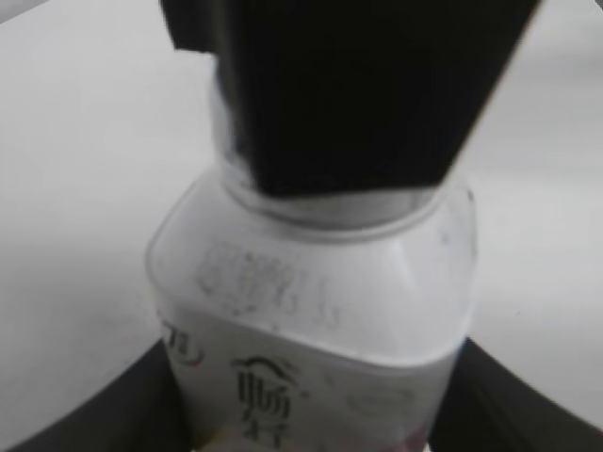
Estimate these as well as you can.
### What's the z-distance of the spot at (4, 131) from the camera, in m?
Approx. 0.289 m

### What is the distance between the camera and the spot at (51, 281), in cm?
Approx. 19.7 cm

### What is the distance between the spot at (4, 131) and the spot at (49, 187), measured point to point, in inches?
Approx. 3.0 in

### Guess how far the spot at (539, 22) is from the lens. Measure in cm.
Approx. 41.8 cm

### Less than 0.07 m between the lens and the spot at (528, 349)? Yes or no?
No

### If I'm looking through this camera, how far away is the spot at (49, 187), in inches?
Approx. 9.7 in

